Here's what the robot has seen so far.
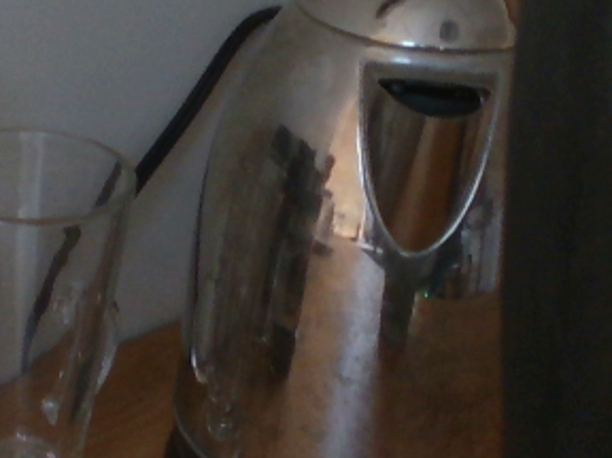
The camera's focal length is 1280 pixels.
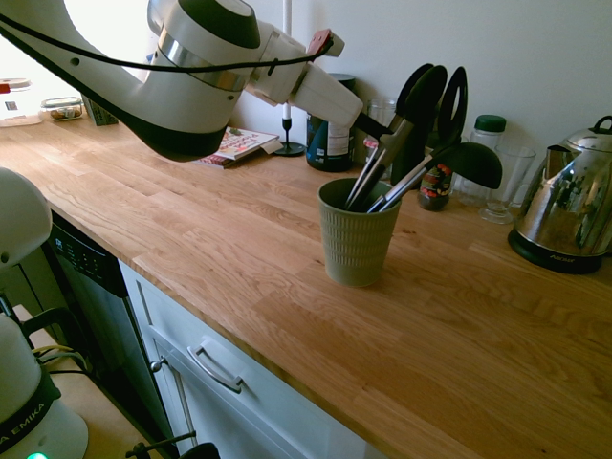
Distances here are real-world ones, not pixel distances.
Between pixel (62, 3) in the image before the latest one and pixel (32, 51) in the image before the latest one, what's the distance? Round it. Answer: about 2cm
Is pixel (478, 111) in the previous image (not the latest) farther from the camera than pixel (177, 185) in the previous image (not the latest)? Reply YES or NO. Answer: NO
